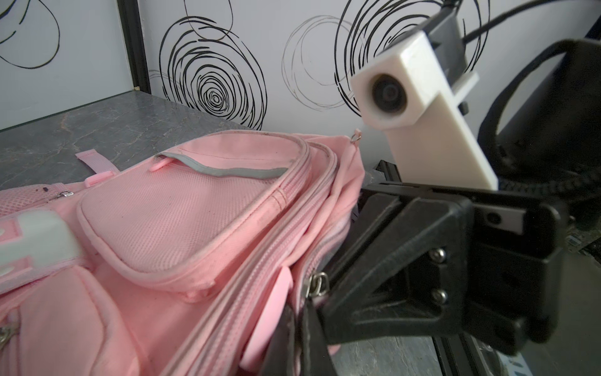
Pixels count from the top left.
Prompt: What is the depth value of the point at (442, 94) (centimetres)? Answer in a sentence.
Response: The point at (442, 94) has a depth from the camera of 9.4 cm.

Prompt: Camera-to-point at (289, 81) range (centimetres)? Answer in a sentence.
Response: Measured from the camera, the point at (289, 81) is 54.7 cm away.

Prompt: From where this photo was taken, how far away is the point at (136, 35) (centimetres)? Answer in a sentence.
Response: Measured from the camera, the point at (136, 35) is 53.5 cm away.

Prompt: As seen in the photo, which lies farther from the camera: the point at (227, 360) or the point at (136, 252)? Answer in a sentence.
Response: Comparing how far the point at (227, 360) and the point at (136, 252) are from the camera, the farther is the point at (136, 252).

Prompt: Out of the point at (62, 204) and the point at (266, 273), which one is the farther away? Answer in a sentence.
Response: Comparing how far the point at (62, 204) and the point at (266, 273) are from the camera, the farther is the point at (62, 204).

Prompt: Distance between the point at (136, 35) and the point at (227, 360) please
(in centimetres) Answer in a sentence.
Response: The Euclidean distance from the point at (136, 35) to the point at (227, 360) measures 74.0 cm.

